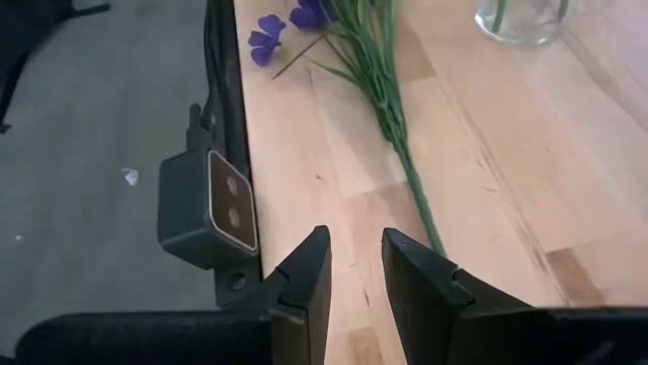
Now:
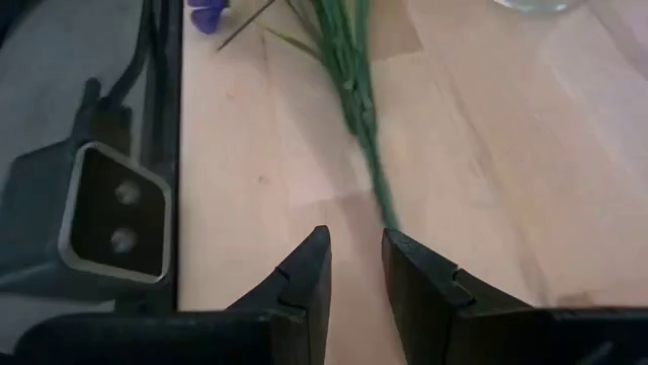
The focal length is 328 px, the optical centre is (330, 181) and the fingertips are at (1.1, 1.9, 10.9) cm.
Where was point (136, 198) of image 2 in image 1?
[235, 190]
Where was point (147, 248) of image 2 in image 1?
[245, 226]
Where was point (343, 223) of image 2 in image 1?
[386, 208]
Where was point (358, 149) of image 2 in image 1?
[394, 152]
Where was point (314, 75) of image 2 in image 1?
[352, 95]
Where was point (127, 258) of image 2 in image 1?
[237, 230]
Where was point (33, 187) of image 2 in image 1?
[181, 179]
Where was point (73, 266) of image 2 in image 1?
[216, 230]
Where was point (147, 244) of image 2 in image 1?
[245, 223]
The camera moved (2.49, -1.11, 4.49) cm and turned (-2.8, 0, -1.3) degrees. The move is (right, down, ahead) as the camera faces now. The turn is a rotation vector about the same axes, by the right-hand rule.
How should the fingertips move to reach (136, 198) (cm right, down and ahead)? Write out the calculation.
Same point in image 1: (235, 190)
Lens distortion: small
Corrected for the turn = (235, 190) rotated by (2.8, 0, 1.3) degrees = (235, 172)
Disparity in x = 235 - 136 = 99 px
Pixels from centre = 235 - 330 = -95 px
Depth = (focal length * move right - pixels from centre * move ahead) / disparity = (328 * 2.49 - (-95) * 4.49) / 99 = (816.72 - (-426.55)) / 99 = 1243.27 / 99 = 12.6 cm
Right of the camera = (x - centre x) * depth / focal length = (136 - 330) * 12.6 / 328 = -7.5 cm
Down from the camera = (y - centre y) * depth / focal length = (198 - 181) * 12.6 / 328 = 0.7 cm
Offset = (right, down, depth) - fingertips = (-7.5, 0.7, 12.6) - (1.1, 1.9, 10.9) = (-8.6, -1.2, 1.7) cm
Between the fingers? no
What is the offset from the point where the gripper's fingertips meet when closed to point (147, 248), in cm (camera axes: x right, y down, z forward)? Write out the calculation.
Same point in image 1: (245, 226)
Lens distortion: small
Corrected for the turn = (245, 226) rotated by (2.8, 0, 1.3) degrees = (245, 208)
Disparity in x = 245 - 147 = 98 px
Pixels from centre = 245 - 330 = -85 px
Depth = (focal length * move right - pixels from centre * move ahead) / disparity = (328 * 2.49 - (-85) * 4.49) / 98 = (816.72 - (-381.65)) / 98 = 1198.37 / 98 = 12.2 cm
Right of the camera = (x - centre x) * depth / focal length = (147 - 330) * 12.2 / 328 = -6.8 cm
Down from the camera = (y - centre y) * depth / focal length = (248 - 181) * 12.2 / 328 = 2.5 cm
Offset = (right, down, depth) - fingertips = (-6.8, 2.5, 12.2) - (1.1, 1.9, 10.9) = (-7.9, 0.6, 1.3) cm
Between the fingers? no
